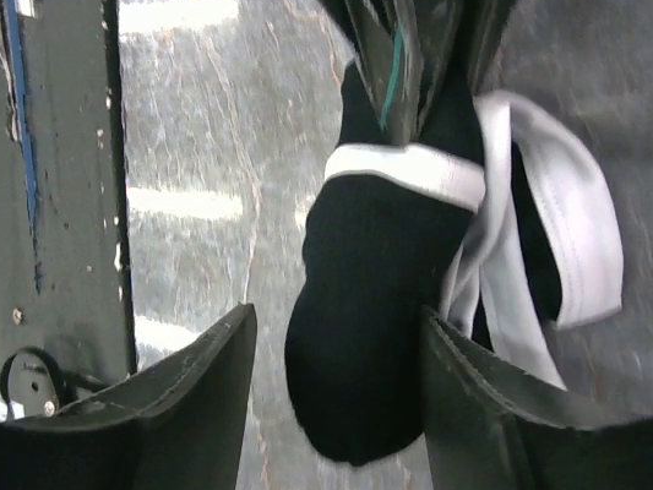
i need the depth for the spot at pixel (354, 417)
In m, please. 0.118m
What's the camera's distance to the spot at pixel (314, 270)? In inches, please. 5.0in
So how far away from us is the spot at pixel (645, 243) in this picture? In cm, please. 13.3cm
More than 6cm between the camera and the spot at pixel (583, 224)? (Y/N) Y
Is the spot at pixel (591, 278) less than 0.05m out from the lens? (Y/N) N
